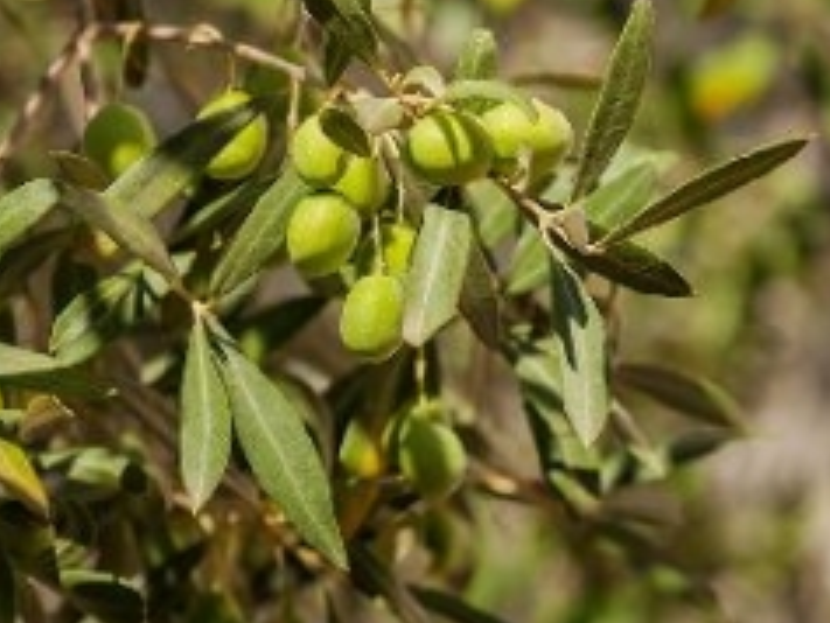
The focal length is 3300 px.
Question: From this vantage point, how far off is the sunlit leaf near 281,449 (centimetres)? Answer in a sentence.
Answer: I'd say 58.7 cm.

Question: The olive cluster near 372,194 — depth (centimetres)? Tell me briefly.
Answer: Approximately 57.4 cm.

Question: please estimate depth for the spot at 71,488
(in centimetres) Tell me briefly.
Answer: Looks like 63.0 cm.

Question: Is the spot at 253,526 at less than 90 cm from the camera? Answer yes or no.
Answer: yes

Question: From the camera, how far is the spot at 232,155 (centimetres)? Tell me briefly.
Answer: Roughly 61.1 cm.

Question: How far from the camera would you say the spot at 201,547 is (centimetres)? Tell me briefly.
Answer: Close to 67.6 cm.

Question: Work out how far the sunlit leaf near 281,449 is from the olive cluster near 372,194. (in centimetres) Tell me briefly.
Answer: Best guess: 5.0 cm.

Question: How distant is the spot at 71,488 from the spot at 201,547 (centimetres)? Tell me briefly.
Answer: Best guess: 5.4 cm.

